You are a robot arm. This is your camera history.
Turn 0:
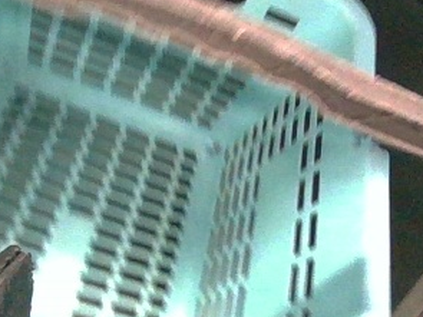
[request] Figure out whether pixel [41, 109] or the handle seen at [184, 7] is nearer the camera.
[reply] Pretty sure it's the handle seen at [184, 7].
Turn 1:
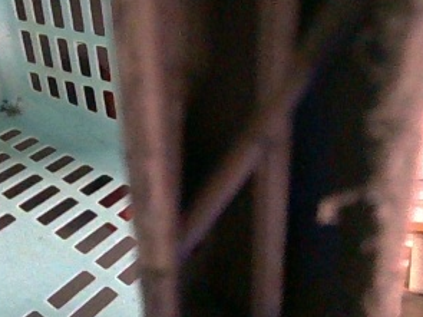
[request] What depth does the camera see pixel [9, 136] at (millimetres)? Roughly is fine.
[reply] Around 338 mm.
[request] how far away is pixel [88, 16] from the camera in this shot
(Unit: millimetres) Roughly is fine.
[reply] Roughly 288 mm from the viewpoint.
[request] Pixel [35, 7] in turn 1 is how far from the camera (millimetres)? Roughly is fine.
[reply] About 309 mm from the camera.
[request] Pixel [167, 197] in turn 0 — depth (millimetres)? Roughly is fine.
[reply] Pixel [167, 197] in turn 0 sits about 497 mm away.
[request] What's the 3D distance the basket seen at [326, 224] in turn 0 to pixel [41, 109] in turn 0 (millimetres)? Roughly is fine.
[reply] ~261 mm
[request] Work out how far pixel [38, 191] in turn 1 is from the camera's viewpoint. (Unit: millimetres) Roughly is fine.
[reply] The camera is 300 mm from pixel [38, 191] in turn 1.
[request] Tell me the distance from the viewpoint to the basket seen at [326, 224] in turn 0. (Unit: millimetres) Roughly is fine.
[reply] Estimated at 354 mm.
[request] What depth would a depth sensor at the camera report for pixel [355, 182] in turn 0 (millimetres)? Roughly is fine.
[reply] Estimated at 343 mm.
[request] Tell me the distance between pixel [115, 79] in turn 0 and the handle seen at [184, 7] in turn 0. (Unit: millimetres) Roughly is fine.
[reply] Roughly 285 mm in a straight line.
